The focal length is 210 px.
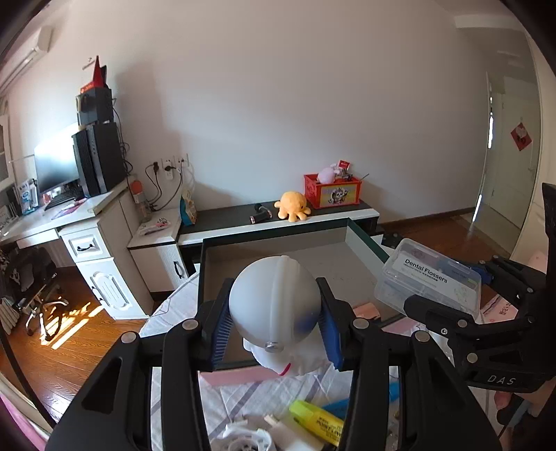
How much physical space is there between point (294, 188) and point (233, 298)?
4.605 ft

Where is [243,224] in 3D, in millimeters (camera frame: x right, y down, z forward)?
(-162, -22, 1180)

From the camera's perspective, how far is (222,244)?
0.37m

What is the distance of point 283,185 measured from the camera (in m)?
1.42

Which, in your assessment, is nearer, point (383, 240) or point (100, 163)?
point (100, 163)

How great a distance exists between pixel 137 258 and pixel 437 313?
49.46 inches

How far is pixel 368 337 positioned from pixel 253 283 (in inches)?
2.03

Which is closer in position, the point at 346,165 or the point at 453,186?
the point at 346,165

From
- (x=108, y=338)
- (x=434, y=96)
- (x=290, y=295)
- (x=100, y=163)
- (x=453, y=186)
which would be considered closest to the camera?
(x=290, y=295)

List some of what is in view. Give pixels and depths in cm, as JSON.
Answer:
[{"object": "white figurine", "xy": [275, 298], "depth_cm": 8.0}, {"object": "open box", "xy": [275, 239], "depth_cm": 39.2}]

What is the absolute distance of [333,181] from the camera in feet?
4.22

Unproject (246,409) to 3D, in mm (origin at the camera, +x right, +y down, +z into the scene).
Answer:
(-28, 196, 167)

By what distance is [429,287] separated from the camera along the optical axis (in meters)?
0.13

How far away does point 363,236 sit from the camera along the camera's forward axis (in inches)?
14.27

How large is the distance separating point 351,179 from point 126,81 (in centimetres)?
163.0

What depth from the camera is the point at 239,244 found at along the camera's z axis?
380 mm

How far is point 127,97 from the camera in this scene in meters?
0.91

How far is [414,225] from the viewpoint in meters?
1.86
